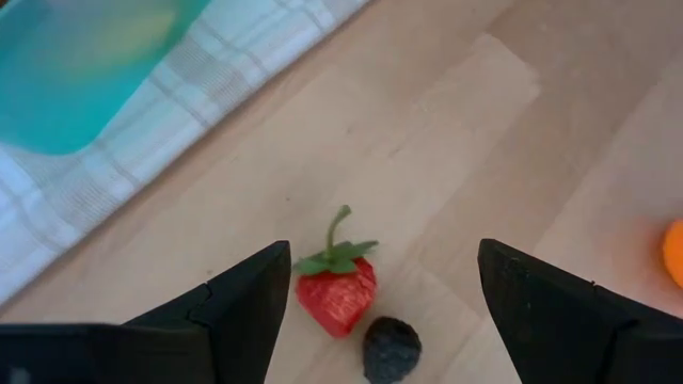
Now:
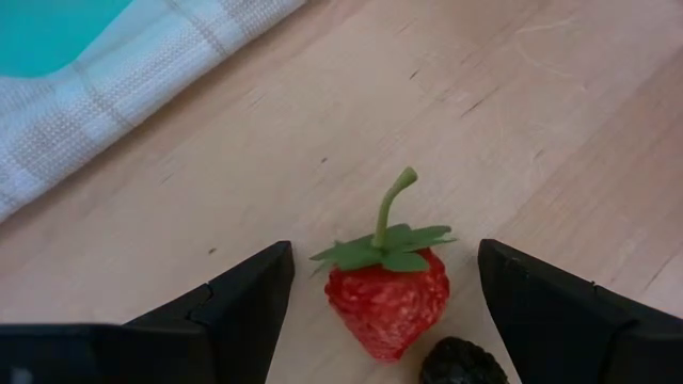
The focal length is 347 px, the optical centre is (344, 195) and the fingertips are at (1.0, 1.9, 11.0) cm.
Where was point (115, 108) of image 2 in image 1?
[132, 173]
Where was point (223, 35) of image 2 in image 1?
[207, 114]
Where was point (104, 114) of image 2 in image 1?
[124, 179]
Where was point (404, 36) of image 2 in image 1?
[342, 103]
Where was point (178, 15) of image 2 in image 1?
[172, 101]
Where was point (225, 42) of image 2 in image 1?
[209, 119]
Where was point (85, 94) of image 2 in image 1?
[108, 164]
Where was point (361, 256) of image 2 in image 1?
[316, 266]
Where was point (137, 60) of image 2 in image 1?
[145, 138]
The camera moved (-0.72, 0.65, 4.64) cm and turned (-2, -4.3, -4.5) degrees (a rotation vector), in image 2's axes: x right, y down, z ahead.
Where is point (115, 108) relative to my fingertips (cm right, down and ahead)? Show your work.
Same point in image 1: (132, 173)
Lens distortion: small
Without the rotation = (132, 173) rotated by (2, 4.3, 4.5) degrees = (168, 147)
Disparity in x = 168 - 115 = 53 px
Pixels from centre = 168 - 344 = -176 px
Depth = (focal length * move right - pixels from centre * move ahead) / disparity = (347 * (-0.72) - (-176) * 4.64) / 53 = (-249.84 - (-816.64)) / 53 = 566.8 / 53 = 10.7 cm
Right of the camera = (x - centre x) * depth / focal length = (115 - 344) * 10.7 / 347 = -7.1 cm
Down from the camera = (y - centre y) * depth / focal length = (108 - 195) * 10.7 / 347 = -2.7 cm
From the fingertips = (right, down, depth) - fingertips = (-7.1, -2.7, 10.7) - (1.0, 1.9, 11.0) = (-8.1, -4.6, -0.3) cm
If I closed now, would that point be between the fingertips? no
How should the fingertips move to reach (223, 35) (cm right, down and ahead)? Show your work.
Same point in image 1: (207, 114)
Lens distortion: small
Without the rotation = (207, 114) rotated by (2, 4.3, 4.5) degrees = (242, 94)
Disparity in y = 94 - 35 = 59 px
Pixels from centre = 94 - 195 = -101 px
Depth = (focal length * move down - pixels from centre * move ahead) / disparity = (347 * 0.65 - (-101) * 4.64) / 59 = (225.55 - (-468.64)) / 59 = 694.19 / 59 = 11.8 cm
Right of the camera = (x - centre x) * depth / focal length = (223 - 344) * 11.8 / 347 = -4.1 cm
Down from the camera = (y - centre y) * depth / focal length = (35 - 195) * 11.8 / 347 = -5.4 cm
From the fingertips = (right, down, depth) - fingertips = (-4.1, -5.4, 11.8) - (1.0, 1.9, 11.0) = (-5.1, -7.3, 0.8) cm
If I closed now, would that point be between the fingertips? no
